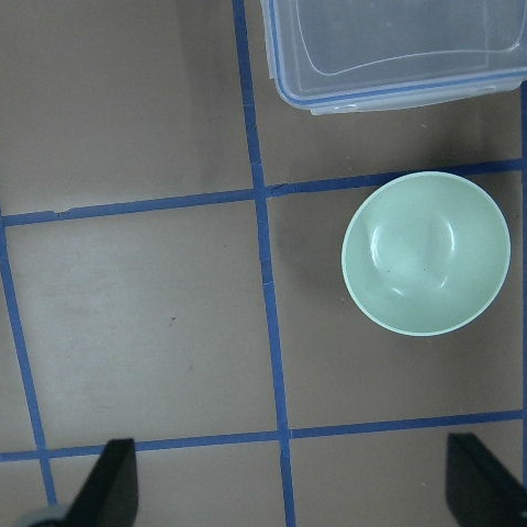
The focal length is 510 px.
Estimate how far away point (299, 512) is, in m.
0.522
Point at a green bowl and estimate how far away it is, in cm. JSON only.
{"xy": [425, 255], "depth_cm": 46.3}
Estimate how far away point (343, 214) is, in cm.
46.5
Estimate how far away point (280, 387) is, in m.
0.497
